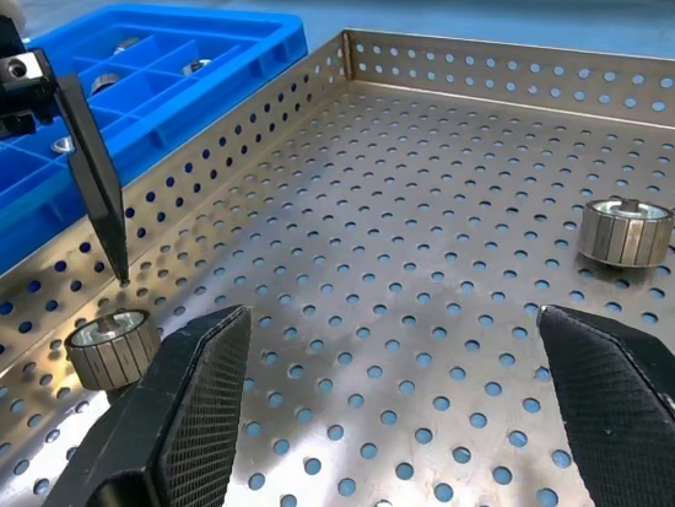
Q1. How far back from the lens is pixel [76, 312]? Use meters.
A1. 0.254 m.

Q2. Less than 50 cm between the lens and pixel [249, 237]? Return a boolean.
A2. True

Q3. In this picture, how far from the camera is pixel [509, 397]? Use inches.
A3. 7.5 in.

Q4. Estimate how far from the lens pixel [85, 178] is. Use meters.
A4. 0.187 m.

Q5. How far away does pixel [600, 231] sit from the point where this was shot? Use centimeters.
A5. 21.1 cm.

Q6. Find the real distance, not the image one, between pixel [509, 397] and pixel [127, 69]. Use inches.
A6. 14.6 in.

